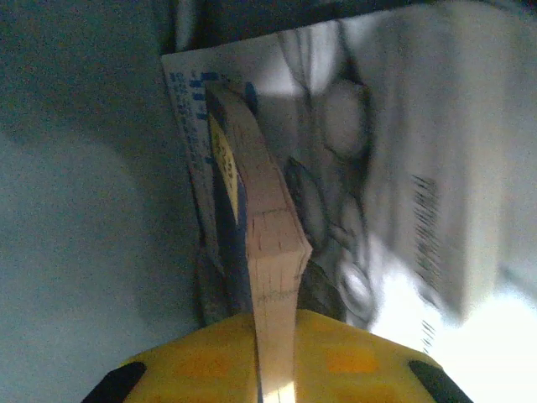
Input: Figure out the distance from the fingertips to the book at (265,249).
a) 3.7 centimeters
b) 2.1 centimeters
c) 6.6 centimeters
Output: a
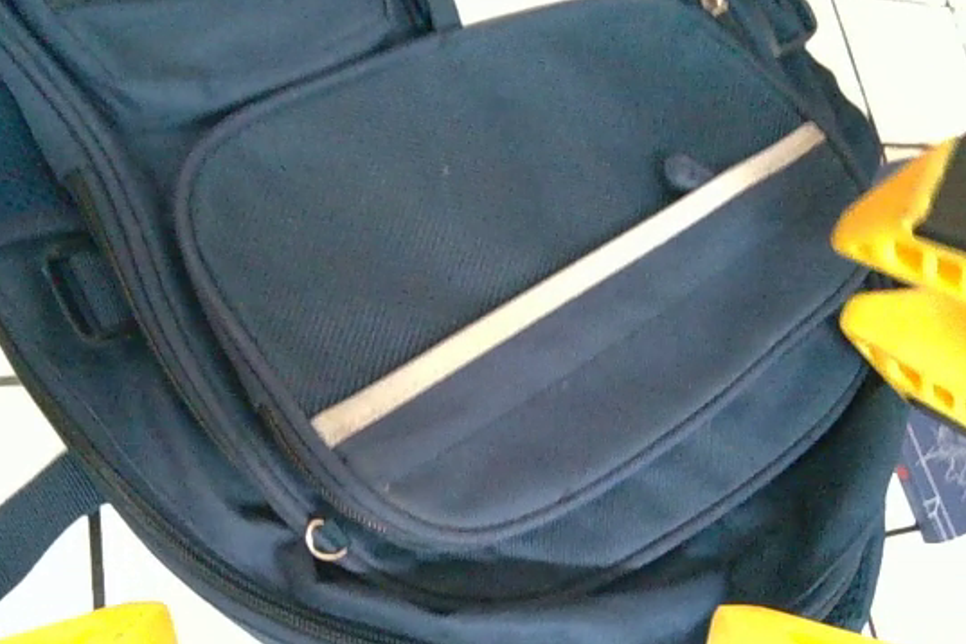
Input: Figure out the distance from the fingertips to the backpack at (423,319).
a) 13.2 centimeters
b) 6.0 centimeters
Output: a
